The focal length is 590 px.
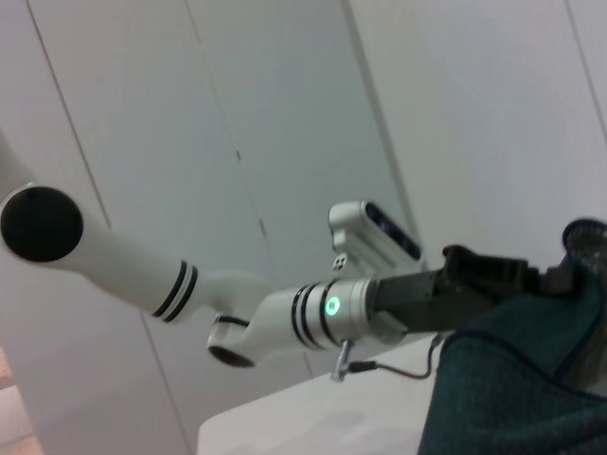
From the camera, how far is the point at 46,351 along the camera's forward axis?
1.552m

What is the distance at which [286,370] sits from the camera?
1.635 m

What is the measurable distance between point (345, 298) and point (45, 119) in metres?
1.293

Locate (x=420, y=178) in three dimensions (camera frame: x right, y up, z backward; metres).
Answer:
(0.282, 0.119, -1.422)

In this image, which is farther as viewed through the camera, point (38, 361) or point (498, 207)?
point (38, 361)

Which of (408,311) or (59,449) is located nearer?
(408,311)

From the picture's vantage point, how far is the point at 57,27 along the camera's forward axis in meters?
1.464

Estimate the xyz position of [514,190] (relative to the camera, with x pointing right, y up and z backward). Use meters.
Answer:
(0.357, 0.062, -1.004)

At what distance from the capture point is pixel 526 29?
2.694ft

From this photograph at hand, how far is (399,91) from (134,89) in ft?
2.168

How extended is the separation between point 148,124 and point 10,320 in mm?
615

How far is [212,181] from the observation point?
5.109ft

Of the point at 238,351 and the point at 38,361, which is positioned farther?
the point at 38,361

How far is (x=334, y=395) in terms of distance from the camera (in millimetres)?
721

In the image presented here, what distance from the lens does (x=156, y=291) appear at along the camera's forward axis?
0.512m

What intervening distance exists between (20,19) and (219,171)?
59.6 cm

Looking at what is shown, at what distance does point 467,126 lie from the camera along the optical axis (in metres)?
1.086
